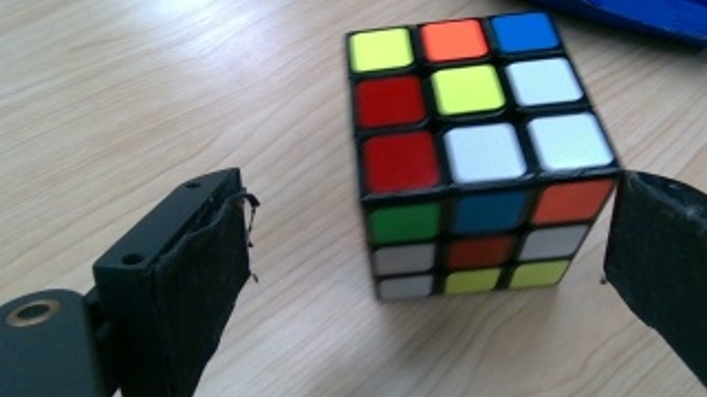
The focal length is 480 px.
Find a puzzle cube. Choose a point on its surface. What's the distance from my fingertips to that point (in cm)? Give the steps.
Where the fingertips would meet: pixel (418, 221), depth ≈ 11.4 cm
Puzzle cube: pixel (474, 153), depth ≈ 10.4 cm
Forward = object depth − fingertip depth = 10.4 − 11.4 = -1.0 cm
Right of the fingertips ≈ 1.1 cm
Down from the fingertips ≈ -1.5 cm
Straight-line distance = √(forward² + right² + down²) = √((-1.0)² + 1.1² + (-1.5)²) = 2.1 cm
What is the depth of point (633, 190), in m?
0.08
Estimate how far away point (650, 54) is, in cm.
19.4
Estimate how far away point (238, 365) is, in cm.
13.7
